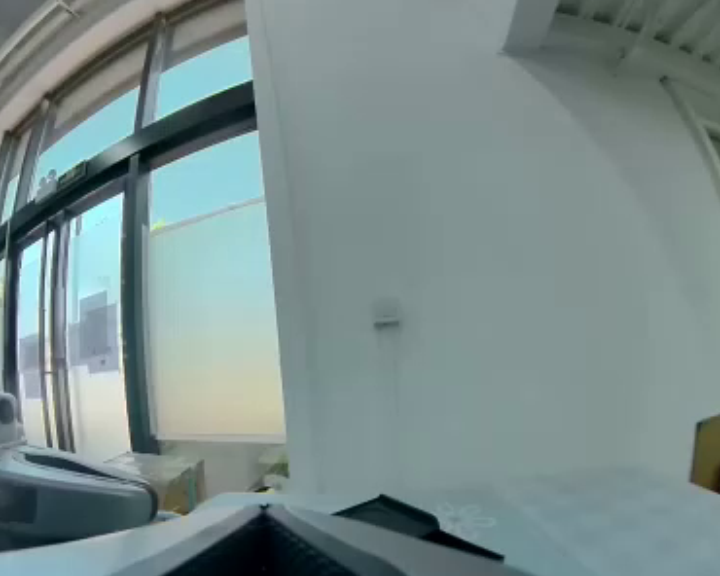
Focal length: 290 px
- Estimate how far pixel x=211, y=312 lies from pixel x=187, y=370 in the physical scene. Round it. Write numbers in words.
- Thirty-three centimetres.
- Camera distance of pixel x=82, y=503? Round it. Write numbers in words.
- Seven centimetres.
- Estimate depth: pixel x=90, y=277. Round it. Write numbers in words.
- One hundred thirty-nine centimetres.
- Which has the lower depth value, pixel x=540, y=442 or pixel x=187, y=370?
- Pixel x=540, y=442.
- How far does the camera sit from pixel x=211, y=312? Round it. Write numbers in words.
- One hundred thirty-two centimetres.
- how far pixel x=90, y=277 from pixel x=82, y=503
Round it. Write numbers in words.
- Two hundred five centimetres.
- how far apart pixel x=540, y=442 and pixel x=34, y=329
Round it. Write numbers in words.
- Two hundred ninety-seven centimetres.
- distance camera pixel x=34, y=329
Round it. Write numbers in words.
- One hundred thirty centimetres.
